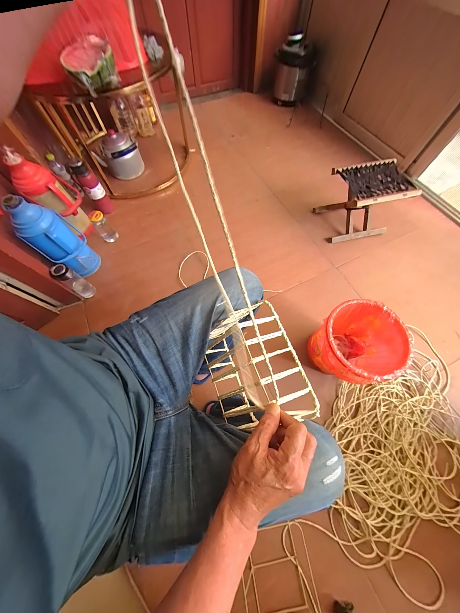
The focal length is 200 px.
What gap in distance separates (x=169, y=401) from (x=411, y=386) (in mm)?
927

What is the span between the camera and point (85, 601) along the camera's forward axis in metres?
0.532

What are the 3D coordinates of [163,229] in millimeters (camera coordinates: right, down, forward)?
(-364, -421, 1067)

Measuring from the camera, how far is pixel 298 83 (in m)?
1.496

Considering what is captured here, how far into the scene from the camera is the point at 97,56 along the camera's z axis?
65.4 cm

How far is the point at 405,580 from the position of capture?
1.846 ft

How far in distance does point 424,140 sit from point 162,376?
176.4cm

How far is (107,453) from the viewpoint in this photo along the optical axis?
0.249 m

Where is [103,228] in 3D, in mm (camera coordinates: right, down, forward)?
(-648, -398, 999)

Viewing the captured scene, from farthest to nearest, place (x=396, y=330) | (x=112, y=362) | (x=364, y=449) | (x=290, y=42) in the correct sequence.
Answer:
1. (x=290, y=42)
2. (x=364, y=449)
3. (x=396, y=330)
4. (x=112, y=362)

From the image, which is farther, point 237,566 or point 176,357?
point 176,357

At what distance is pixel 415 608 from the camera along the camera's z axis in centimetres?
54.5

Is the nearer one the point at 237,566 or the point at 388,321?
the point at 237,566

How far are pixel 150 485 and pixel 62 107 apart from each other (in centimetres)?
126.9

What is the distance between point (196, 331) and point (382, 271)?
3.424 ft

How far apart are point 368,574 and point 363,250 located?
1196mm

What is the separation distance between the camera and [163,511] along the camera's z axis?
0.948 feet

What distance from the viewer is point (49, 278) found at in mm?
741

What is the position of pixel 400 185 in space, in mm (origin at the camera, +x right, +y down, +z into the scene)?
(761, -541, 873)

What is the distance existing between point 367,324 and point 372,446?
423mm

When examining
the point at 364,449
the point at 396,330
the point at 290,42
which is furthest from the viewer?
the point at 290,42

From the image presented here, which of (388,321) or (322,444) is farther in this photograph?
(388,321)

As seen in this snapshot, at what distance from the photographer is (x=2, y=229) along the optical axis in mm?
708
